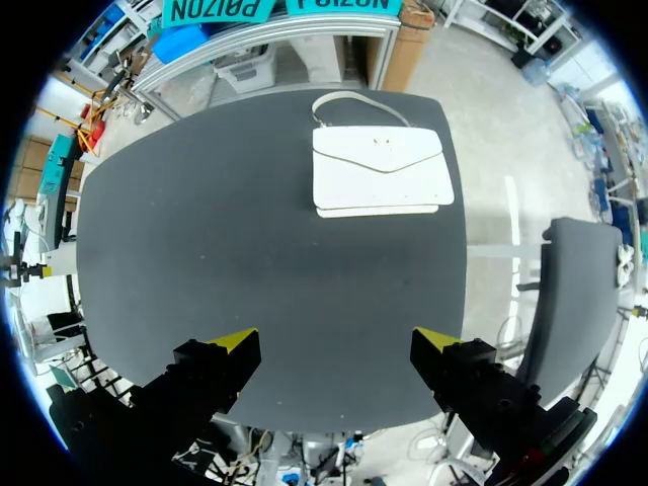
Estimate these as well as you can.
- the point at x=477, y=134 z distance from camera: 1.024 metres
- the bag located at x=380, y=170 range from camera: 0.266 metres
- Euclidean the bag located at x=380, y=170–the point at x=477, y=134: 1.336 metres
